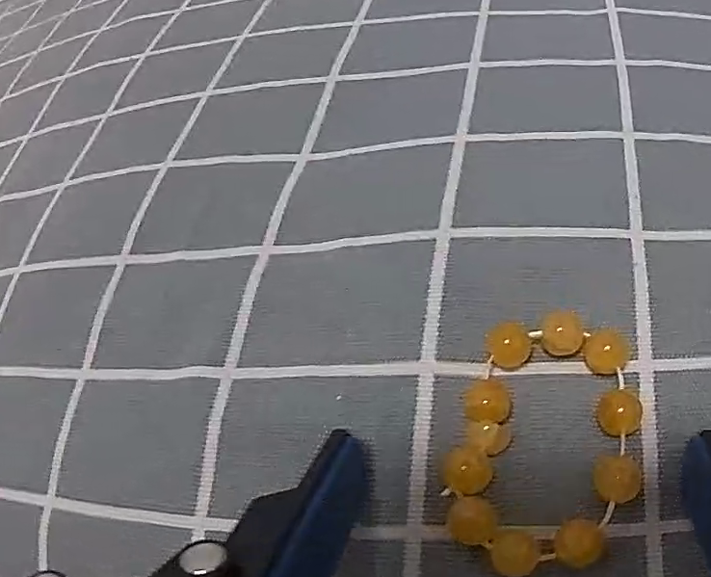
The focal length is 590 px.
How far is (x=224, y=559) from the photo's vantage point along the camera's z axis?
0.076 meters

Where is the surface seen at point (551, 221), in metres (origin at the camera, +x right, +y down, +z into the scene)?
(0.050, -0.018, 0.147)

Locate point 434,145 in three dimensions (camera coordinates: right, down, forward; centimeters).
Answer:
(2.3, -4.2, 17.2)

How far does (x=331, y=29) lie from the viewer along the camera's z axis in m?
0.222

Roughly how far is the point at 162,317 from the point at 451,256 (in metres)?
0.082

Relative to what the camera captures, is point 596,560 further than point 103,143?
No

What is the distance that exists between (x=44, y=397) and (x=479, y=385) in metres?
0.126

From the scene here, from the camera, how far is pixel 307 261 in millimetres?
159

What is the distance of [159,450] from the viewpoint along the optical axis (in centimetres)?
14.0

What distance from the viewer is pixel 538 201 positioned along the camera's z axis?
15.1cm

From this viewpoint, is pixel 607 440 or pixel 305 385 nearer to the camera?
pixel 607 440

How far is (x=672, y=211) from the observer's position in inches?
5.48

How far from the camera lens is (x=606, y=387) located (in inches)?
4.70

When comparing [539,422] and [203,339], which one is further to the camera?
[203,339]

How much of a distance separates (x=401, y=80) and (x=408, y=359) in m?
0.104

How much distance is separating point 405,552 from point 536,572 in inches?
1.06

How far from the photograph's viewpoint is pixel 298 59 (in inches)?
8.45

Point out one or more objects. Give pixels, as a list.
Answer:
- yellow bracelet [544,446]
